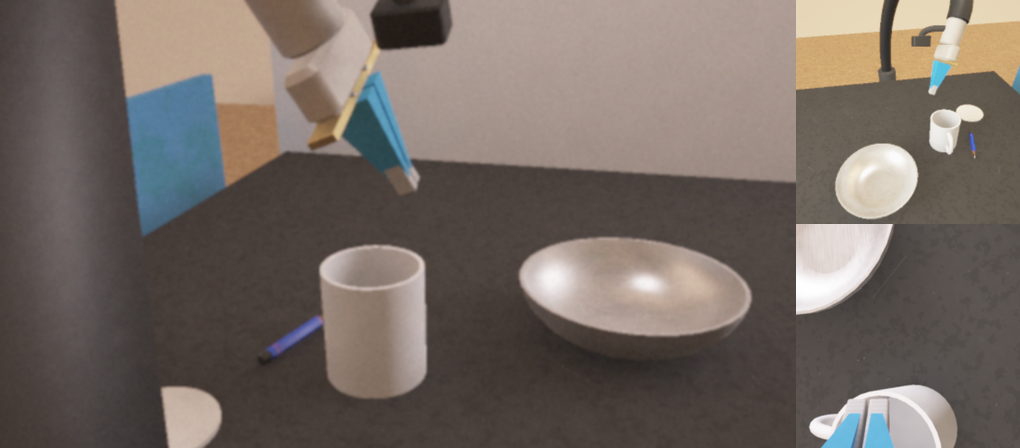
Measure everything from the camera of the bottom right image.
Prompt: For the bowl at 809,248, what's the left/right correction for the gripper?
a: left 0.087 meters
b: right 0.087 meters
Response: a

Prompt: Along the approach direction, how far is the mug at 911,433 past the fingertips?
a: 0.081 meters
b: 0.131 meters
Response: b

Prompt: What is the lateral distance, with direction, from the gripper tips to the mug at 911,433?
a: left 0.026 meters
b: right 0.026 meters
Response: b

